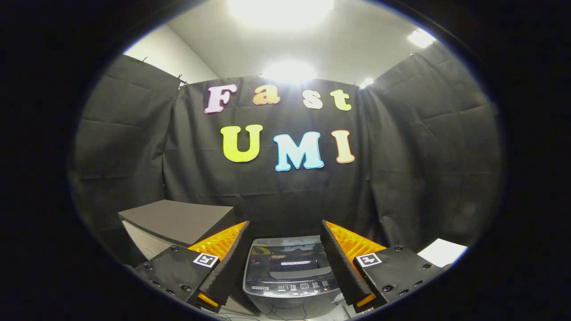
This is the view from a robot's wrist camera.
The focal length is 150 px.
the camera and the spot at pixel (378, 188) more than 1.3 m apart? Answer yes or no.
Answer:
No
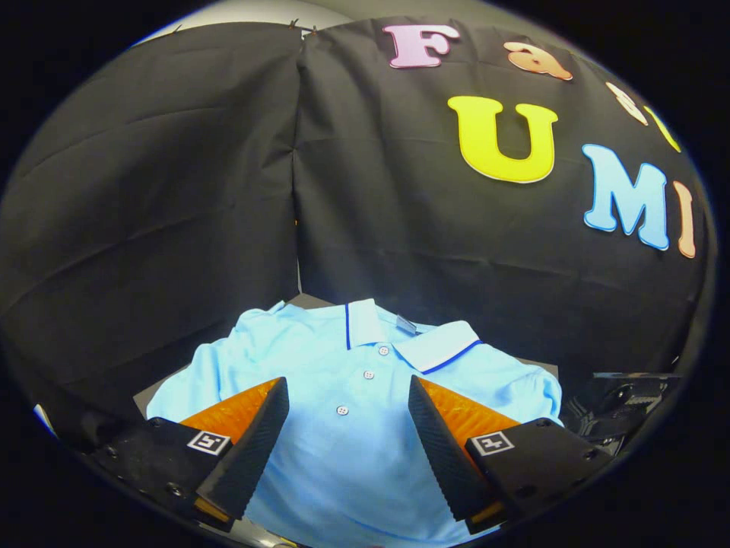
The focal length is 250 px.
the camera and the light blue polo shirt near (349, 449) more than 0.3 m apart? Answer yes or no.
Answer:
No
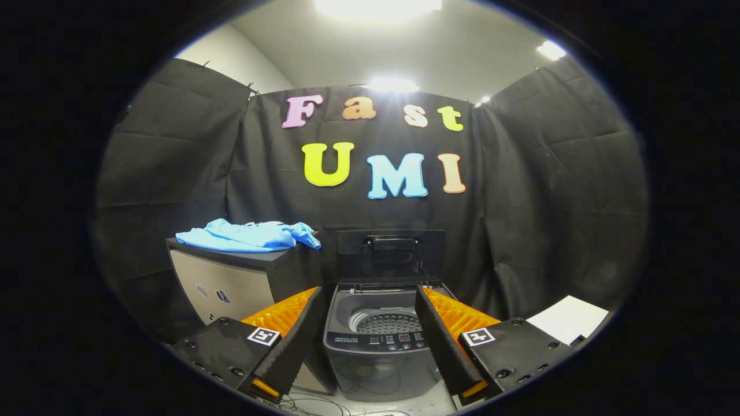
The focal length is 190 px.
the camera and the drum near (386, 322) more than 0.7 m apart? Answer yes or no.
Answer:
No
